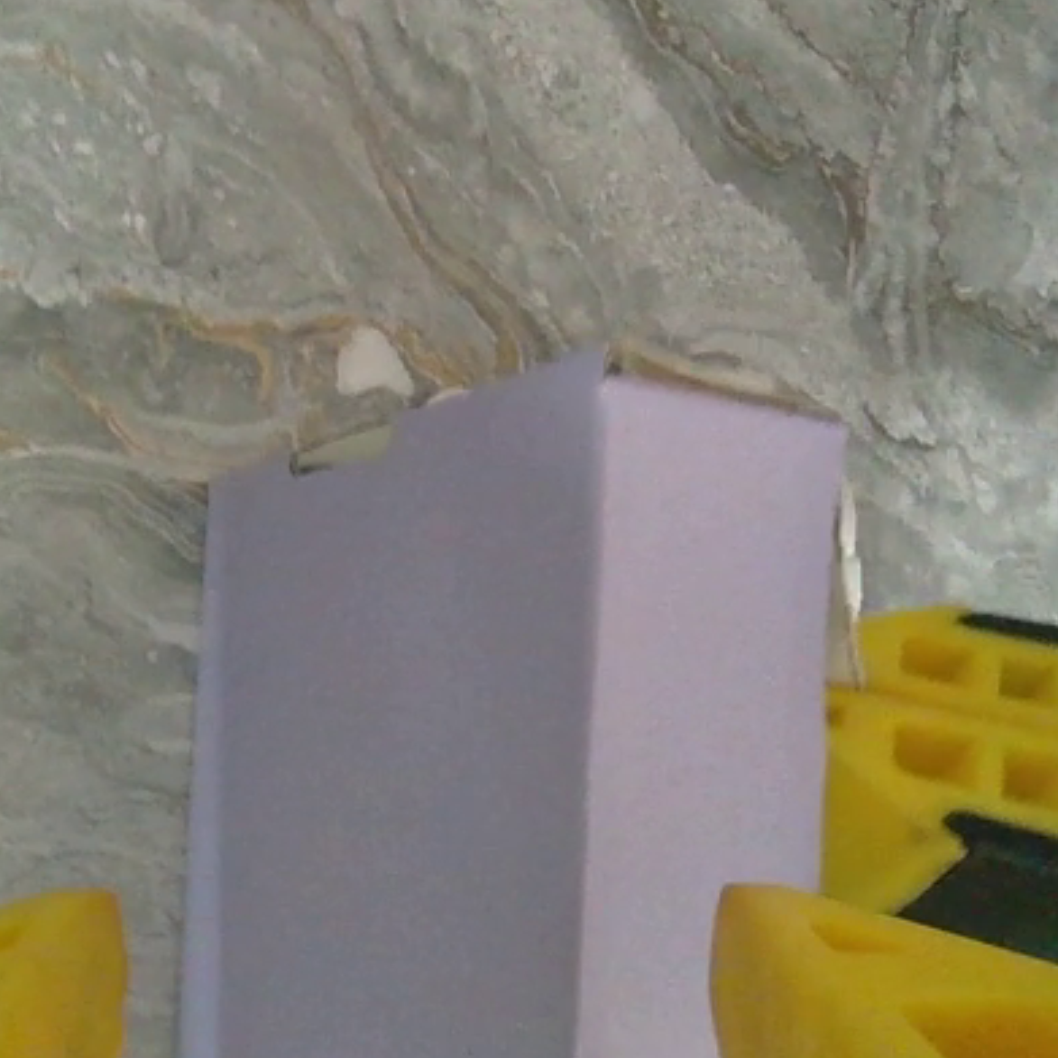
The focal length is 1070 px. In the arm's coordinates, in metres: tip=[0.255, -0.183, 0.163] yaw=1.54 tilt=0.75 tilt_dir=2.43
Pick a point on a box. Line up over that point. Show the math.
Box: pixel (510, 707)
Spot straight below the gripper: (54, 781)
Gap right in the image ≈ 0.027 m
Gap up in the image ≈ 0.020 m
Image right, in the arm's axes = (cos(yaw), sin(yaw)) = (cos(1.54), sin(1.54)) = (0.031, 1.000)
Image up, in the arm's axes = (-sin(yaw), cos(yaw)) = (-1.000, 0.031)
Move = gap right * image right + gap up * image up = 0.027 * (0.031, 1.000) + 0.020 * (-1.000, 0.031) = (-0.019, 0.028) m
Goal = tip + move = (0.255, -0.183) + (-0.019, 0.028) = (0.236, -0.155) m
Distance to move = sqrt((-0.019)^2 + 0.028^2) = 0.034 m
Lined up before moving (within 0.02 m)? 0.034 >= 0.02, so no
